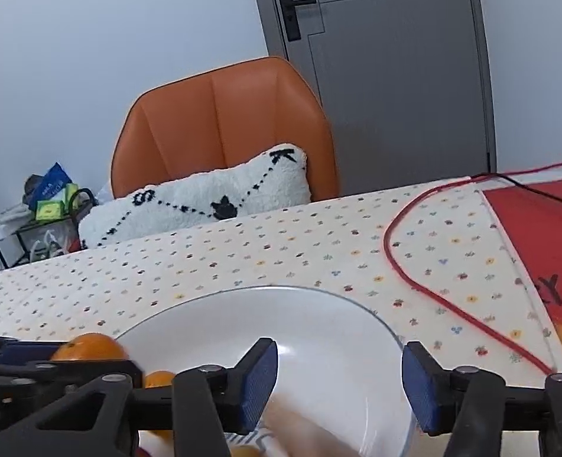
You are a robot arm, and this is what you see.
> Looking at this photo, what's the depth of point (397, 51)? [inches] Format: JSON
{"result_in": 64}
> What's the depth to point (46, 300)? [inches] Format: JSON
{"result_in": 18}
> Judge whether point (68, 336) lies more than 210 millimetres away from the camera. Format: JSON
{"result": true}
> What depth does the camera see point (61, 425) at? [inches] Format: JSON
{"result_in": 3}
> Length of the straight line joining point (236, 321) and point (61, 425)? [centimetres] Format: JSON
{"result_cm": 22}
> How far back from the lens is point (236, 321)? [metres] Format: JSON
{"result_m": 0.29}
